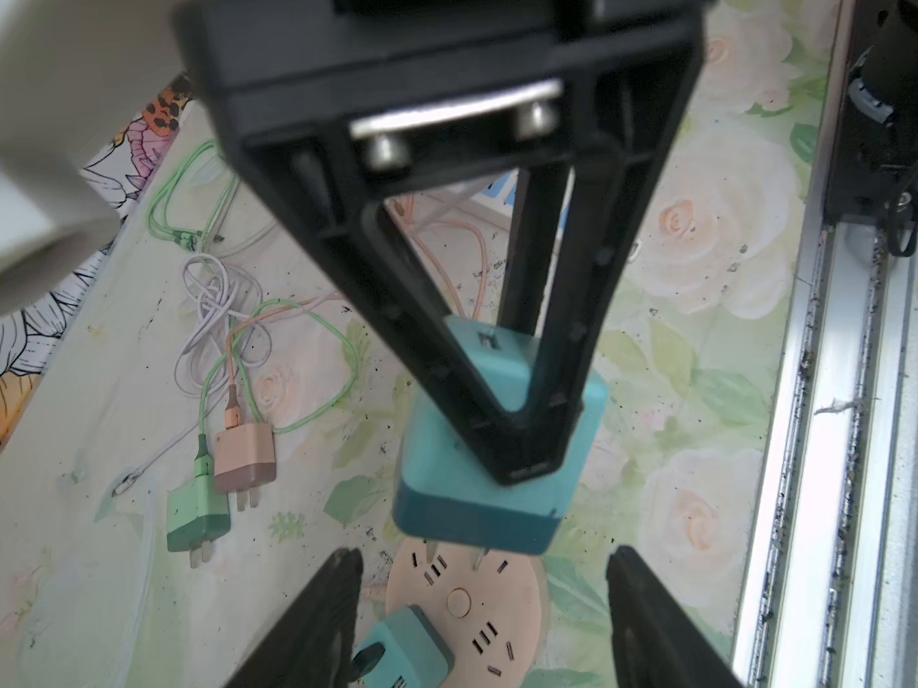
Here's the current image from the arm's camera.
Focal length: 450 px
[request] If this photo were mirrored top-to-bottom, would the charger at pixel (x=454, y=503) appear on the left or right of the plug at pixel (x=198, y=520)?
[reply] Right
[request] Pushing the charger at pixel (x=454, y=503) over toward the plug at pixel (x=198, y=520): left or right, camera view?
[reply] Left
